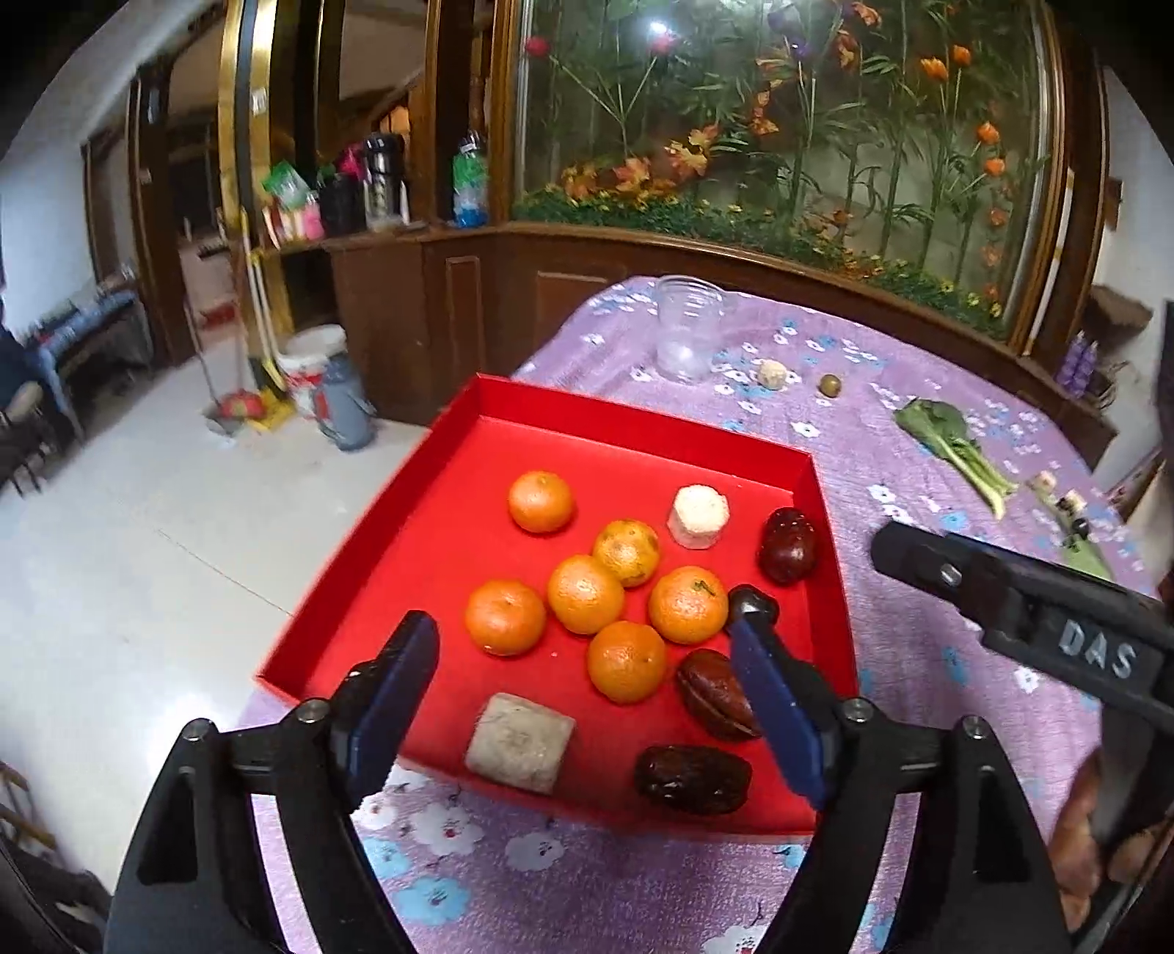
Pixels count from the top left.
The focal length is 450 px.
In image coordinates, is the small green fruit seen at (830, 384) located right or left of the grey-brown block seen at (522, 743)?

right

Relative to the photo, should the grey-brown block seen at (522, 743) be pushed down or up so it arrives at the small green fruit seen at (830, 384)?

up

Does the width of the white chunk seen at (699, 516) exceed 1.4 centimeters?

yep

